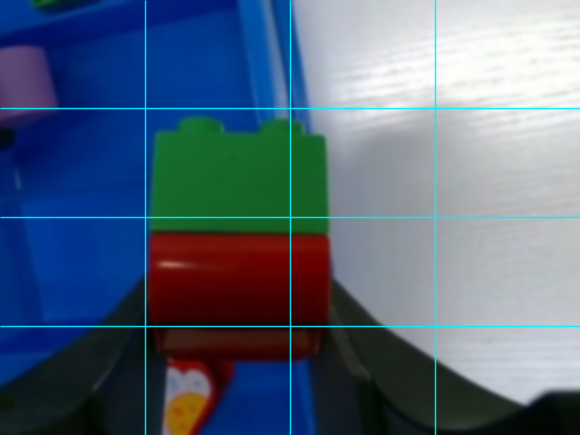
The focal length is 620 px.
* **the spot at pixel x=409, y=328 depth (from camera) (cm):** 33.0
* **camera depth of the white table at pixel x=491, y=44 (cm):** 30.0
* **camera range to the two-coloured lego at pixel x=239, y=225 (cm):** 10.8
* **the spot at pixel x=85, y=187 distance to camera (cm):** 35.5
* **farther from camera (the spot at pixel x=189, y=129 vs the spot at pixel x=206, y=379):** spot at pixel x=206, y=379
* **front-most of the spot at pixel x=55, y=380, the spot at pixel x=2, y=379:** spot at pixel x=55, y=380
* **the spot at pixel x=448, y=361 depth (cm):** 32.8
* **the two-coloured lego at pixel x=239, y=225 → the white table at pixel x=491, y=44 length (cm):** 23.5
